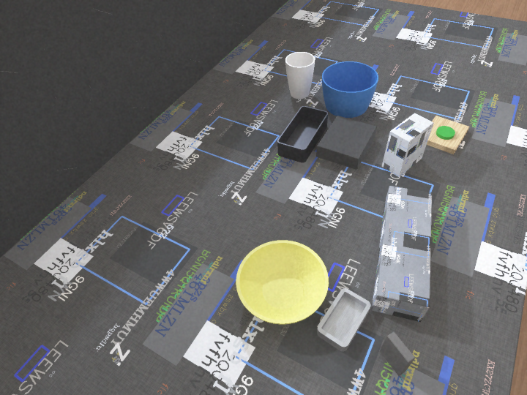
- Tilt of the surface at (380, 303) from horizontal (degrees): 90 deg
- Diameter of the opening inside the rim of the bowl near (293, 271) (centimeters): 12 cm
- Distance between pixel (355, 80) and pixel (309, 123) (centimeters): 15 cm
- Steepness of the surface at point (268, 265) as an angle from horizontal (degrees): 39 deg
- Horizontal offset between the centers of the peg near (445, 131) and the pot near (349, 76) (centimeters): 21 cm
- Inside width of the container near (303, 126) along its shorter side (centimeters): 5 cm
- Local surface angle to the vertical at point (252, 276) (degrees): 47 deg
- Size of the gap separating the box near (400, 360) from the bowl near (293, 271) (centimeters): 9 cm
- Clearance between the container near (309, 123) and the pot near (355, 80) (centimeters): 3 cm
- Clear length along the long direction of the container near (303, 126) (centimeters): 12 cm
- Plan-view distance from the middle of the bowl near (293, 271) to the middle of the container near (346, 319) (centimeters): 9 cm
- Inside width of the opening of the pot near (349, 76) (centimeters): 11 cm
